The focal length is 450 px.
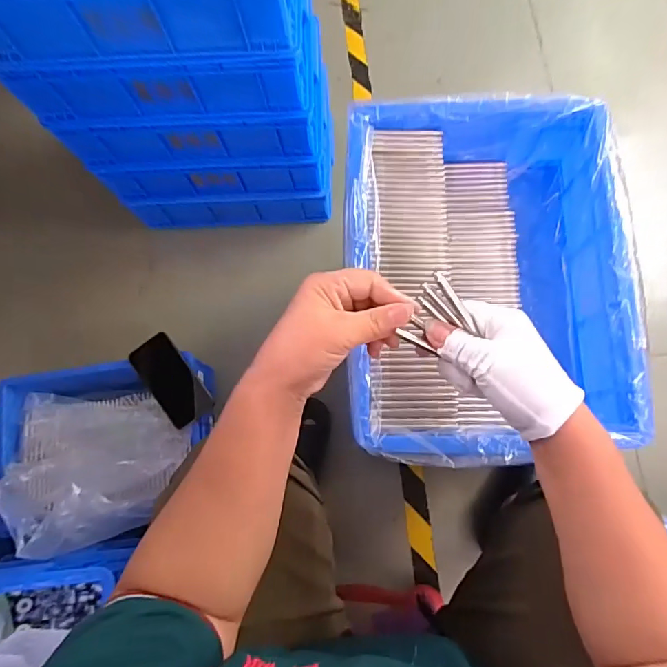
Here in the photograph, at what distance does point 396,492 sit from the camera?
82.3cm

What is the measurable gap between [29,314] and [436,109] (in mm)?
1081

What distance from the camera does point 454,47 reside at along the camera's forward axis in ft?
3.406

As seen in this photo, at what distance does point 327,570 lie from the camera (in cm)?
46.0

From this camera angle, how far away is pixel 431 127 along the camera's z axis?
1.827ft

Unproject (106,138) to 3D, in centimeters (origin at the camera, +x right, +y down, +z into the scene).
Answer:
(-34.8, -30.0, 75.1)

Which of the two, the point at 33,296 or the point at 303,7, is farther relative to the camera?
the point at 33,296

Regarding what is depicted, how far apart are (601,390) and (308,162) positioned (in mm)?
585

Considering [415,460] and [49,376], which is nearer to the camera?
[415,460]

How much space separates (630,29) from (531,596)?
1273mm

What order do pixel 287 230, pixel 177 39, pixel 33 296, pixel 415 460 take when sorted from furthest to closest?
pixel 33 296, pixel 287 230, pixel 177 39, pixel 415 460

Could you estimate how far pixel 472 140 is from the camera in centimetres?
58.3

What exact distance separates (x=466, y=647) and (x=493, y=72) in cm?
112.6

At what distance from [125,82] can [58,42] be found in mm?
80

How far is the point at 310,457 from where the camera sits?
0.817m

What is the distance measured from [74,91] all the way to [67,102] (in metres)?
0.025

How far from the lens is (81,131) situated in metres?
0.731

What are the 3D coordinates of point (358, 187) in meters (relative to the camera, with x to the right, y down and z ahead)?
(0.031, -0.160, 0.512)

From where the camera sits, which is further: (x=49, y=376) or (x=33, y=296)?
(x=33, y=296)

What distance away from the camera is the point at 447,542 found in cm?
78.7

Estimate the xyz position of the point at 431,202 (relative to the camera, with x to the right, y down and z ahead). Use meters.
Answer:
(0.122, -0.156, 0.549)

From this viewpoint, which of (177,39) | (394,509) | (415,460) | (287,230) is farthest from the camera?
(287,230)

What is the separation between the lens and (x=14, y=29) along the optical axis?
576 millimetres
